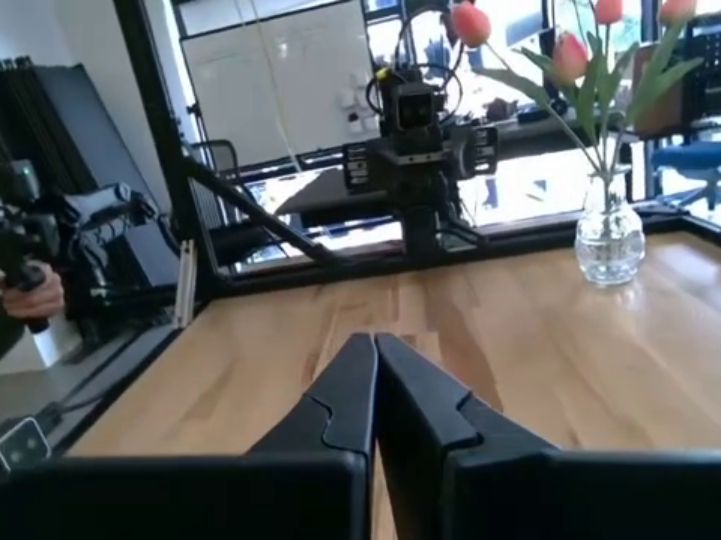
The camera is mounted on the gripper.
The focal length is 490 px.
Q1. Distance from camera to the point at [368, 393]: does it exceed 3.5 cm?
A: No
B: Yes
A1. B: Yes

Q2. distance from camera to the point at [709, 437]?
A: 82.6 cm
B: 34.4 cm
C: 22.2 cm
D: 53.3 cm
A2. B: 34.4 cm

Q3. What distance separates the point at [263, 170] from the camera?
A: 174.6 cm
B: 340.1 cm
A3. B: 340.1 cm

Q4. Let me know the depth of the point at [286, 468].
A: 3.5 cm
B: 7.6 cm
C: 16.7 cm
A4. A: 3.5 cm

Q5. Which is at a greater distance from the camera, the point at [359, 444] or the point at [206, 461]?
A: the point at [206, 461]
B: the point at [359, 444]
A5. B: the point at [359, 444]

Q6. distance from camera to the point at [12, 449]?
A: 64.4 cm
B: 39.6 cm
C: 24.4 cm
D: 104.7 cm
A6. B: 39.6 cm

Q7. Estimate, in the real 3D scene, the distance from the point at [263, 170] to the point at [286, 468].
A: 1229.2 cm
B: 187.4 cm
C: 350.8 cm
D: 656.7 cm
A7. C: 350.8 cm

